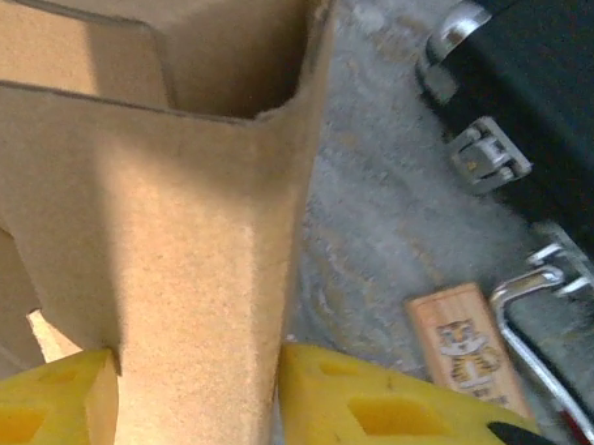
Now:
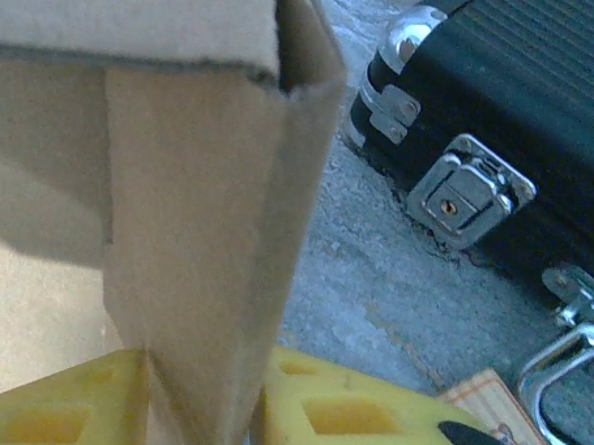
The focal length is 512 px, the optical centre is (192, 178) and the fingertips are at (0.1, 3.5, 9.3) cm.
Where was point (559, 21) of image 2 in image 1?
[581, 36]
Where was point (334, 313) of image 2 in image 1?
[371, 226]
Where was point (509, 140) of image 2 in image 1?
[517, 130]
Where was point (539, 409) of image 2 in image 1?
[503, 312]
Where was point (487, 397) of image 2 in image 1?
[464, 301]
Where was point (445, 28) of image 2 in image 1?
[489, 27]
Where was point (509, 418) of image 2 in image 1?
[476, 316]
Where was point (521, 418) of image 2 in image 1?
[486, 317]
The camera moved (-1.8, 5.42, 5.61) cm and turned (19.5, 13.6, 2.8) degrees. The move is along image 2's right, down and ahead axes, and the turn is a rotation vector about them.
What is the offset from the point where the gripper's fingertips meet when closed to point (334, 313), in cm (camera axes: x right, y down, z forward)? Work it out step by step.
Same point in image 1: (371, 226)
Lens distortion: small
Corrected for the turn = (371, 226) rotated by (-19.5, -13.6, -2.8) degrees = (258, 401)
Parallax in y = 401 - 313 = 88 px
Pixels from centre = 401 - 178 = 223 px
Depth = (focal length * move down - pixels from centre * move ahead) / parallax = (512 * 5.42 - 223 * 5.61) / 88 = (2775.04 - 1251.03) / 88 = 1524.01 / 88 = 17.3 cm
Right of the camera = (x - centre x) * depth / focal length = (334 - 192) * 17.3 / 512 = 4.8 cm
Down from the camera = (y - centre y) * depth / focal length = (313 - 178) * 17.3 / 512 = 4.6 cm
Offset = (right, down, depth) - fingertips = (4.8, 4.6, 17.3) - (0.1, 3.5, 9.3) = (4.7, 1.1, 8.0) cm
Between the fingers? no
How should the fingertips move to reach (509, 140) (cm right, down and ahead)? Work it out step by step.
Same point in image 1: (517, 130)
Lens distortion: small
Corrected for the turn = (517, 130) rotated by (-19.5, -13.6, -2.8) degrees = (372, 291)
Parallax in y = 291 - 140 = 151 px
Pixels from centre = 291 - 178 = 113 px
Depth = (focal length * move down - pixels from centre * move ahead) / parallax = (512 * 5.42 - 113 * 5.61) / 151 = (2775.04 - 633.93) / 151 = 2141.11 / 151 = 14.2 cm
Right of the camera = (x - centre x) * depth / focal length = (509 - 192) * 14.2 / 512 = 8.8 cm
Down from the camera = (y - centre y) * depth / focal length = (140 - 178) * 14.2 / 512 = -1.1 cm
Offset = (right, down, depth) - fingertips = (8.8, -1.1, 14.2) - (0.1, 3.5, 9.3) = (8.7, -4.6, 4.9) cm
Between the fingers? no
